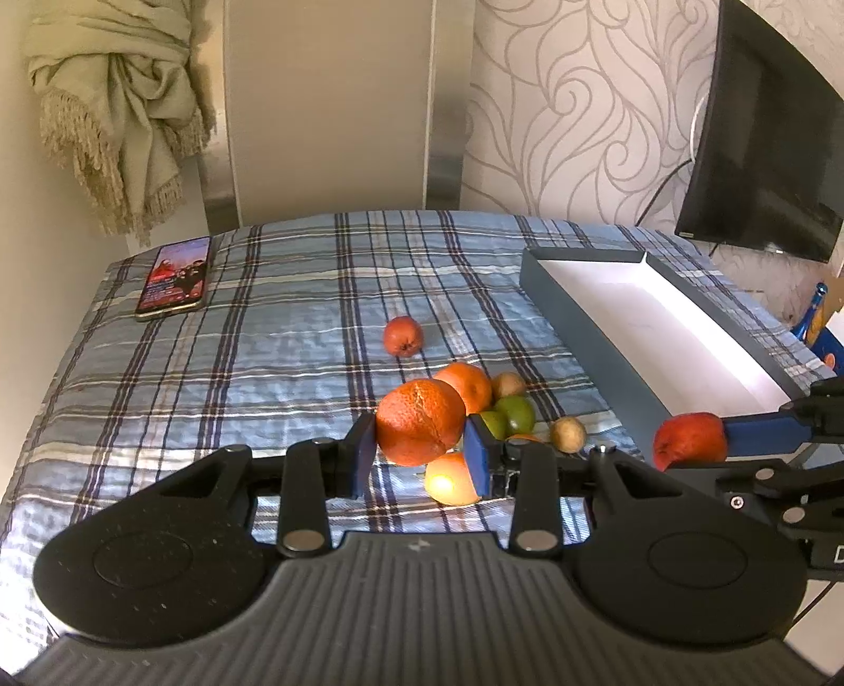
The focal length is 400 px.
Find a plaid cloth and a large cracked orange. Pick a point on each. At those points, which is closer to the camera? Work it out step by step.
Plaid cloth: at (283, 358), depth ≈ 29.2 cm
Large cracked orange: at (420, 420), depth ≈ 14.3 cm
Comparison: 14.3 < 29.2
Answer: large cracked orange
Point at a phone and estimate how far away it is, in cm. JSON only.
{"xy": [174, 286], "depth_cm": 35.5}
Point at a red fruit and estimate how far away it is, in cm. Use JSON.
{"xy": [692, 437], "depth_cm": 12.6}
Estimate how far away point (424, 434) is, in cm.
14.2
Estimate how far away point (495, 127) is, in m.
0.568
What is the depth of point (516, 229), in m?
0.490
